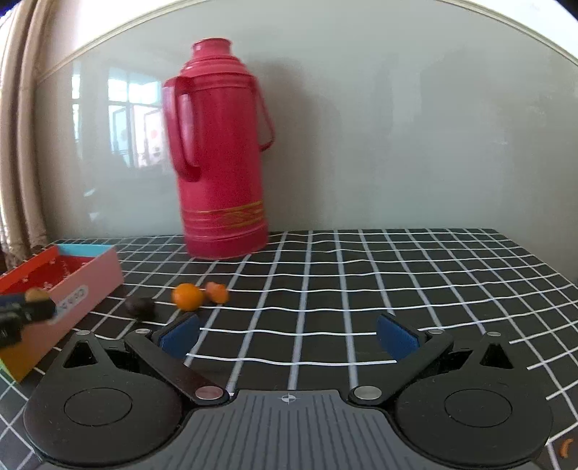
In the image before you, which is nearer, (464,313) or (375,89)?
(464,313)

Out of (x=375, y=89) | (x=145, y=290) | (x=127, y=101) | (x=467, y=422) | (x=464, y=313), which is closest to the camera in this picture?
(x=467, y=422)

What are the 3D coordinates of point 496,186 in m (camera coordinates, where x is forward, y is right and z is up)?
(0.451, 0.458, 0.139)

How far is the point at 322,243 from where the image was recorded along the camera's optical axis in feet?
1.449

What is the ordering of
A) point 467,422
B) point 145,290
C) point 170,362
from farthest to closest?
1. point 145,290
2. point 170,362
3. point 467,422

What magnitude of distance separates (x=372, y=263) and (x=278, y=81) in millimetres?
368

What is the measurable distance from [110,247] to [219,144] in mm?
212

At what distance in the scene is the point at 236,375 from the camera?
0.194m

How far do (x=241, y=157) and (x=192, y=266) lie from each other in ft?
0.578

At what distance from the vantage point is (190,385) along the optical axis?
0.059 metres

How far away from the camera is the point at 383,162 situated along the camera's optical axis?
47.1 centimetres

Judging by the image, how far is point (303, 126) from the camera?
0.466 m

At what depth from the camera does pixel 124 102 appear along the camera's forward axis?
47.3 cm

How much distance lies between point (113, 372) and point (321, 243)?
0.406 m

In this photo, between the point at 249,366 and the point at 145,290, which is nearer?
the point at 249,366

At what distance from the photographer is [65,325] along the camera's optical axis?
0.225m

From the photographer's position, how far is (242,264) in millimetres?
389

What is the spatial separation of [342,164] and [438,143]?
204 mm

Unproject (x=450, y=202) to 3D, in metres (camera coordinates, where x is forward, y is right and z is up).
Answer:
(0.478, 0.335, 0.096)

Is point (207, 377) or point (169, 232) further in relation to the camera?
point (169, 232)

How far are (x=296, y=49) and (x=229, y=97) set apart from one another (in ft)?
0.673

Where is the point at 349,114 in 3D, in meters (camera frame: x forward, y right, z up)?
(0.448, 0.116, 0.250)

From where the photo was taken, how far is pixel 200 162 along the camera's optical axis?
0.356m
